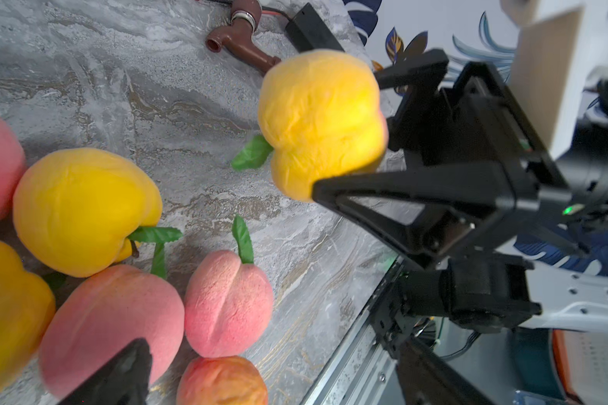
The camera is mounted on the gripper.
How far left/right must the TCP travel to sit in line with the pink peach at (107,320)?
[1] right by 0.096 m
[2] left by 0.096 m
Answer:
[2]
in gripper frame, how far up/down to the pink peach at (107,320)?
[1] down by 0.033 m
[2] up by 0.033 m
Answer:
[1]
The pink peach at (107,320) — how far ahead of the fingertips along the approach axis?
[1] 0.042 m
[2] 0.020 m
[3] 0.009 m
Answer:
[1]
